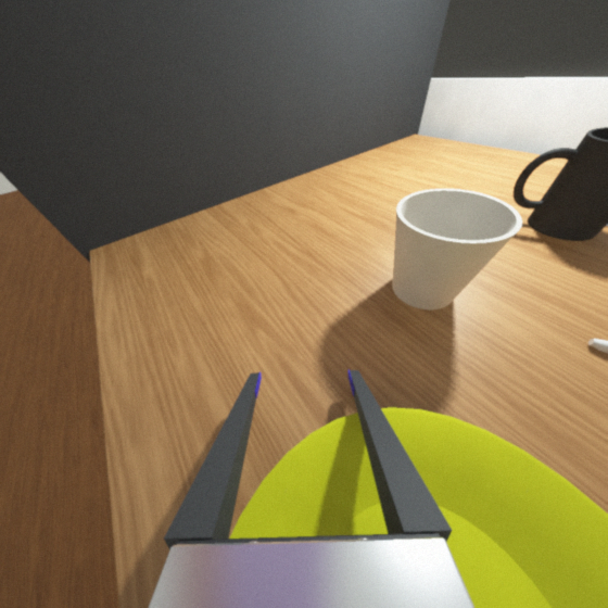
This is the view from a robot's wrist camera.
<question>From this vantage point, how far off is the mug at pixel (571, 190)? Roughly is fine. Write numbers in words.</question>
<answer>Twenty-five centimetres</answer>
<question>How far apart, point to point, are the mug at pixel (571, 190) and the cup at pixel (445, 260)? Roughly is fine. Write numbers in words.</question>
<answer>Twenty-three centimetres</answer>
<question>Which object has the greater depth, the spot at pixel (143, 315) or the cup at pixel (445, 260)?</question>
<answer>The spot at pixel (143, 315)</answer>
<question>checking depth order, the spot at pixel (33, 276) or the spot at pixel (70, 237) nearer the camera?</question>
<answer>The spot at pixel (70, 237)</answer>
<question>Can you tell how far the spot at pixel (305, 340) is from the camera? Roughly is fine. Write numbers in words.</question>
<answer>Twenty-one centimetres</answer>
